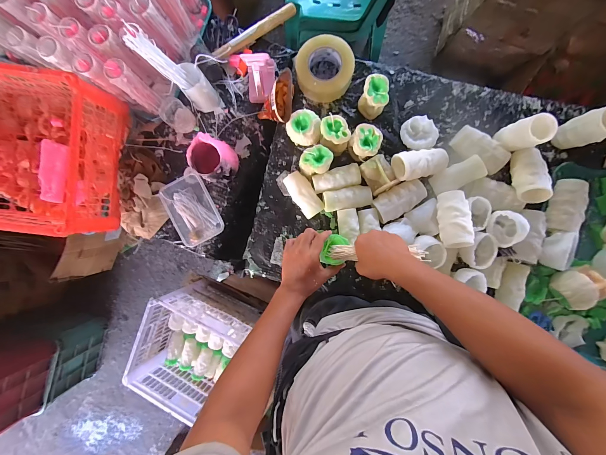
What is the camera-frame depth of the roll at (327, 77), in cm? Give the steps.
Edge pixels: (324, 34), (324, 103)
Physical span parallel to the image plane ≈ 16.7 cm
Span in the image = 103 − 34 = 69 px
Focal length ≈ 270 px
Distance = focal length × physical span / span in the image = 270 × 16.7 / 69 = 65.3 cm
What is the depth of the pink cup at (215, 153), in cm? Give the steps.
Edge pixels: (194, 137), (237, 170)
Physical span parallel to the image plane ≈ 12.9 cm
Span in the image = √((237 − 194)² + (170 − 137)²) = 54 px
Distance = focal length × physical span / span in the image = 270 × 12.9 / 54 = 64.5 cm
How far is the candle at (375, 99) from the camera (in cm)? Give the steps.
Edge pixels: (382, 74), (367, 119)
Physical span parallel to the image plane ≈ 11.1 cm
Span in the image = √((382 − 367)² + (119 − 74)²) = 47 px
Distance = focal length × physical span / span in the image = 270 × 11.1 / 47 = 63.8 cm
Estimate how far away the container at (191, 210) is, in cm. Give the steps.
Edge pixels: (176, 179), (207, 241)
Physical span parallel to the image plane ≈ 17.2 cm
Span in the image = √((207 − 176)² + (241 − 179)²) = 69 px
Distance = focal length × physical span / span in the image = 270 × 17.2 / 69 = 67.3 cm
